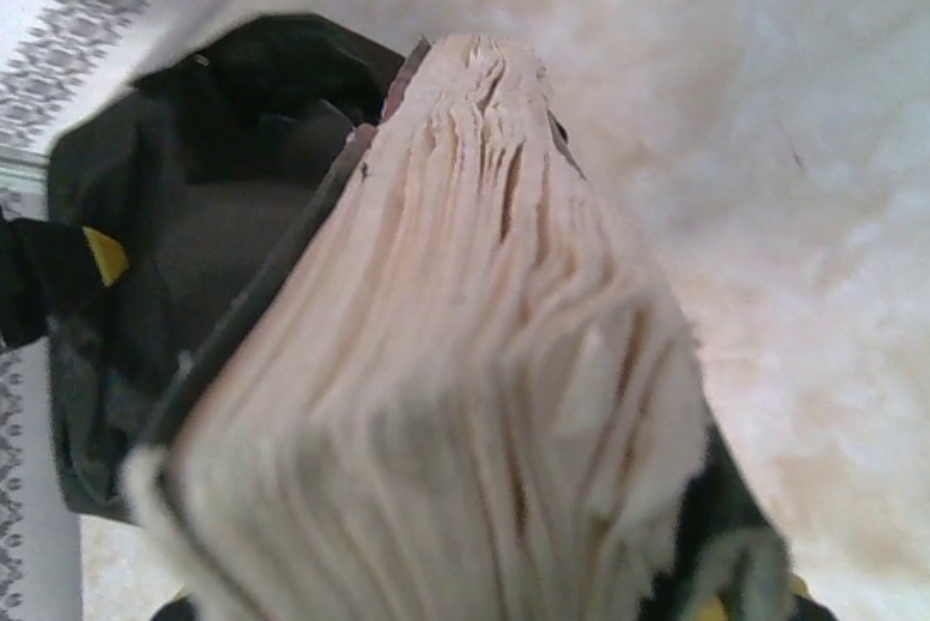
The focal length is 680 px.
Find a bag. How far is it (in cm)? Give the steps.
Position in the image: (195, 170)
Endpoints: (51, 396), (289, 16)
Span in the image = √((289 − 51)² + (396 − 16)²) = 448 px
Actual span ≈ 29.0 cm
Depth = focal length × actual span / span in the image = 680 × 29.0 / 448 = 44.0 cm
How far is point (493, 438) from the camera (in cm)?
6.4
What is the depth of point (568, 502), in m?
0.066
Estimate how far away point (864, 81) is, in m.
0.295
